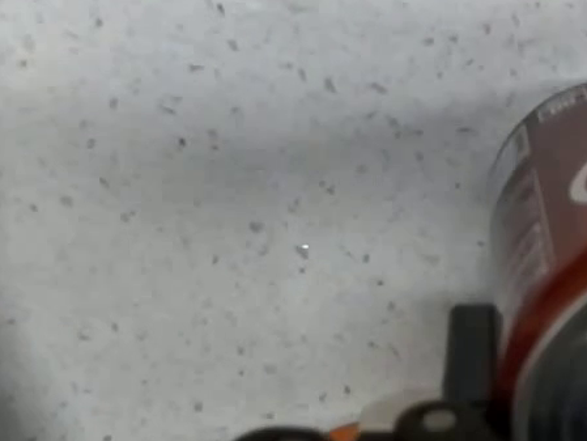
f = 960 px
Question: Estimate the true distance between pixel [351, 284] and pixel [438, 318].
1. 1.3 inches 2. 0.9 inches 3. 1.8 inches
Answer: 2

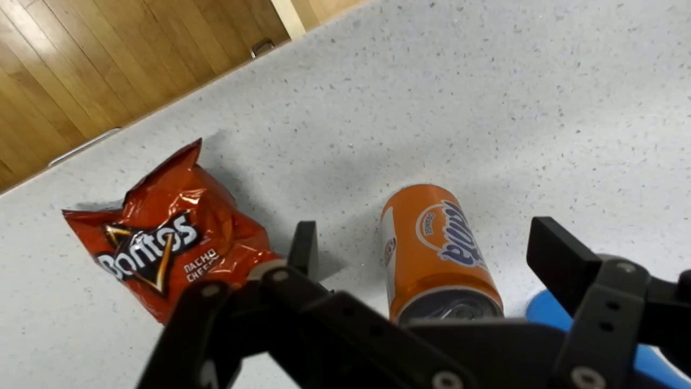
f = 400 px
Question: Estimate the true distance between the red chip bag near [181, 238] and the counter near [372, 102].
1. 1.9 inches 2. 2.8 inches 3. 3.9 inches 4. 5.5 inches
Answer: 4

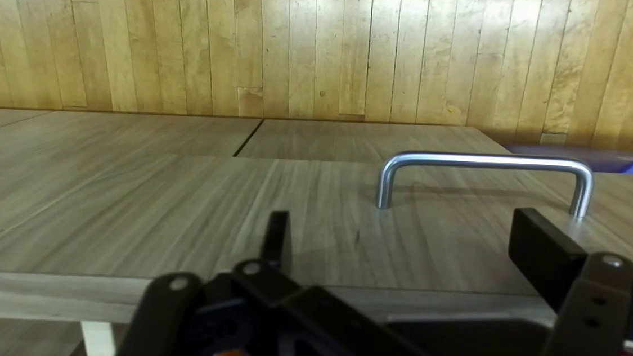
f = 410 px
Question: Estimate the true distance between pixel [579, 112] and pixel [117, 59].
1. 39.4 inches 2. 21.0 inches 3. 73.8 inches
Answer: 1

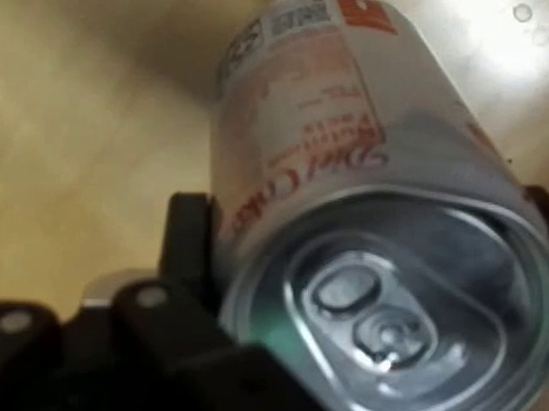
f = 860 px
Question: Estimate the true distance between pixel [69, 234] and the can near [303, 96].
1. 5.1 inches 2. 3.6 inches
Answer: 1

